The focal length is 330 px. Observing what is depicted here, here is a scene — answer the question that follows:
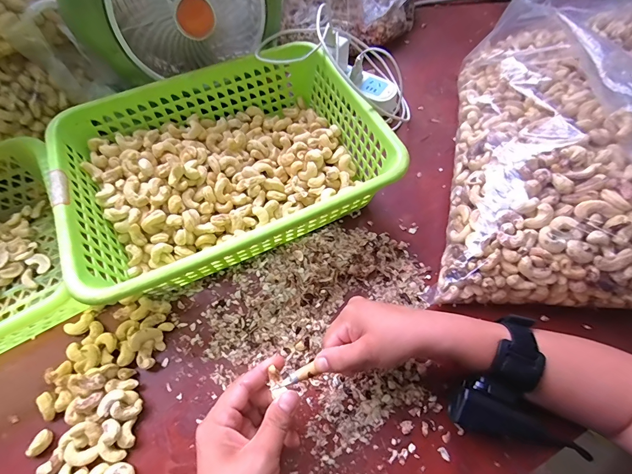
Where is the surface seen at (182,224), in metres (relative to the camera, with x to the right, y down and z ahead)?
(-0.151, -0.014, 0.373)

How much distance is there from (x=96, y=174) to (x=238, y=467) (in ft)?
1.15

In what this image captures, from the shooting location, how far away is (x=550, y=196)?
327 mm

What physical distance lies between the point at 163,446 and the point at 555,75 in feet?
1.96

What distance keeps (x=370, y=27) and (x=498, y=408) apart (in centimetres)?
58.0

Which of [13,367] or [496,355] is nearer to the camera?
[496,355]

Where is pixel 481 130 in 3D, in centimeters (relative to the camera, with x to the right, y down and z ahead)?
(20.3, -13.1, 40.4)

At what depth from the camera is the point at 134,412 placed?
1.007 feet

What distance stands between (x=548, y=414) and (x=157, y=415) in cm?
35.9

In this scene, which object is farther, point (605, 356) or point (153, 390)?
point (153, 390)

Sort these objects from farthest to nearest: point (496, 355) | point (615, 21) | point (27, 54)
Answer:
point (615, 21) → point (27, 54) → point (496, 355)

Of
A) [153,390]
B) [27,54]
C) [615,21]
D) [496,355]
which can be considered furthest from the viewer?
[615,21]

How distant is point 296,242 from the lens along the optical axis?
399mm

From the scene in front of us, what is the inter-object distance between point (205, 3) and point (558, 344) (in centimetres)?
51.7

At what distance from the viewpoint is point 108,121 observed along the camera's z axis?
413 millimetres

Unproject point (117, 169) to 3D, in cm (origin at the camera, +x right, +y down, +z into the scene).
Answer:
(-23.6, -8.1, 39.2)

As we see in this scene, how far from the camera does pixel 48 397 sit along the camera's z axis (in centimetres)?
31.6

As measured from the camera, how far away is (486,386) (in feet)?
0.94

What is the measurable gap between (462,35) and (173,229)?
0.63m

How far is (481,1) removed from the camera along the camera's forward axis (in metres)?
0.66

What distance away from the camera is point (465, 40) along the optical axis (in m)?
0.61

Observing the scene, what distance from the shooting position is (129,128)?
427 mm

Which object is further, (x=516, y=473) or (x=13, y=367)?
(x=13, y=367)
